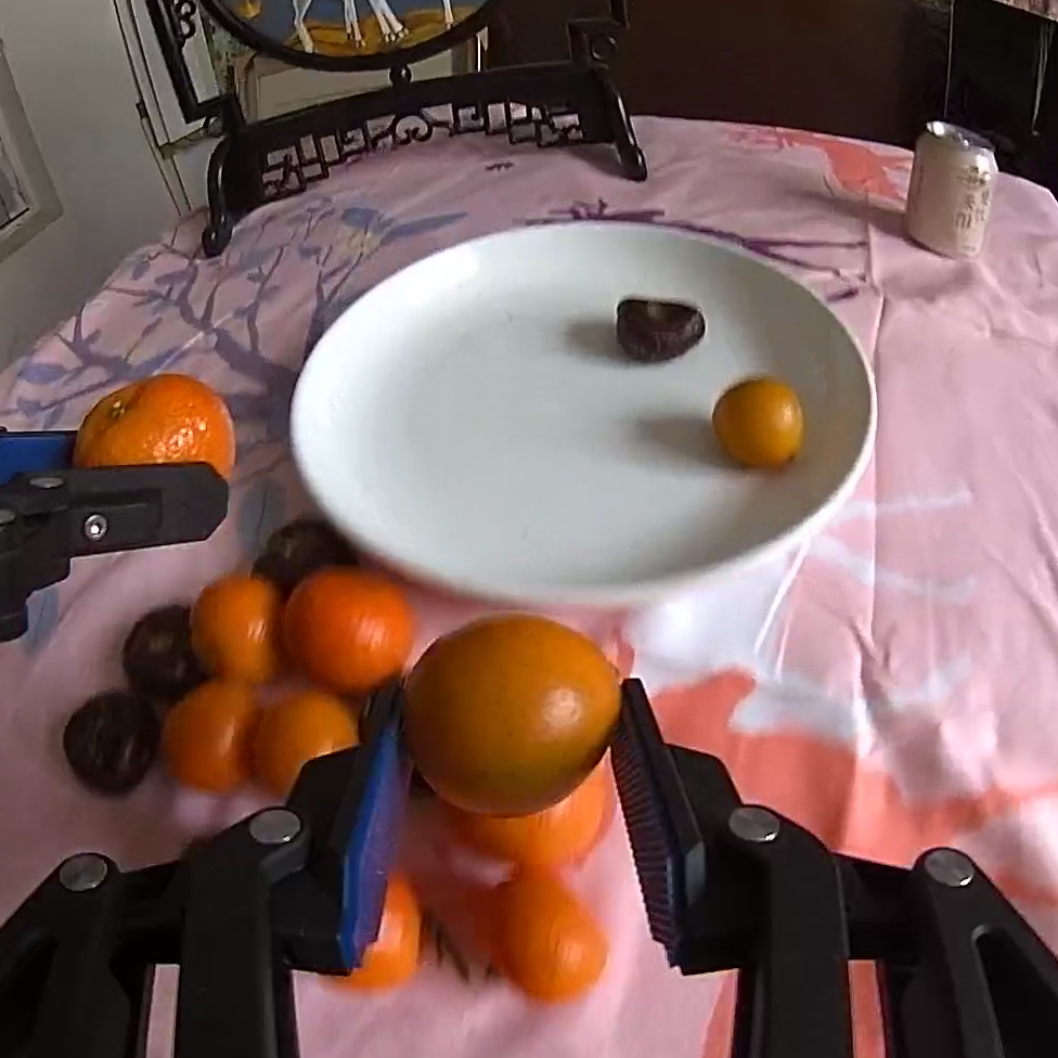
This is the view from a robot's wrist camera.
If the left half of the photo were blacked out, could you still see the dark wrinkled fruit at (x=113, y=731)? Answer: no
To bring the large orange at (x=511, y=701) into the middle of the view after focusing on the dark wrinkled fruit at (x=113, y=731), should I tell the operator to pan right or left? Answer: right
